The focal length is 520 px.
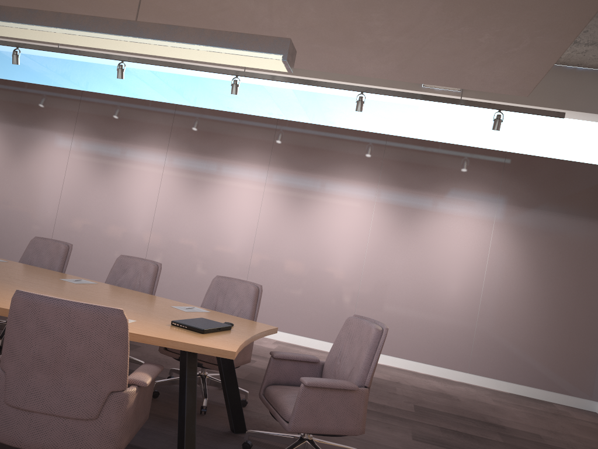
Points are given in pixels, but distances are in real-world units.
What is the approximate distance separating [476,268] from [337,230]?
73.9 inches

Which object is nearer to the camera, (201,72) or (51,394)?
(51,394)

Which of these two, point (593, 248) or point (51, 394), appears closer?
point (51, 394)

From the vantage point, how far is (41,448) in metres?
2.08

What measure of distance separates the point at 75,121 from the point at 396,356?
230 inches

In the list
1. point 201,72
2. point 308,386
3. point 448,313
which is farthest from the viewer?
point 201,72

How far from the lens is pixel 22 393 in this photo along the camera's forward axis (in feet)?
6.89

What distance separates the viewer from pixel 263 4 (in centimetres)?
398

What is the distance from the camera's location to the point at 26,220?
7916mm

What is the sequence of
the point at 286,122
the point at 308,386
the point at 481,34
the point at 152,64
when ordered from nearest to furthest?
the point at 308,386
the point at 481,34
the point at 152,64
the point at 286,122

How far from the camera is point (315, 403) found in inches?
113

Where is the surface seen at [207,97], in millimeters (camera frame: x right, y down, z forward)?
(-1394, -1929, 7899)

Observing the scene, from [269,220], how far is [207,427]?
3982 mm

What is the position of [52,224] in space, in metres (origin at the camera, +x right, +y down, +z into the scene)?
(-3.73, 0.00, 7.84)

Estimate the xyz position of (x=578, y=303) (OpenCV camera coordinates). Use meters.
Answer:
(3.50, 0.98, 6.48)

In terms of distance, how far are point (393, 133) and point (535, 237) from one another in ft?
7.69

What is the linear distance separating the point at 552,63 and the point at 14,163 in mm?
7527

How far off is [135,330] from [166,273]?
4.93m

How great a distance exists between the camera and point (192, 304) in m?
7.36

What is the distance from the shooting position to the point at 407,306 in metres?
6.84

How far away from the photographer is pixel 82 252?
7.72 m

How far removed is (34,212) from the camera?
25.9ft
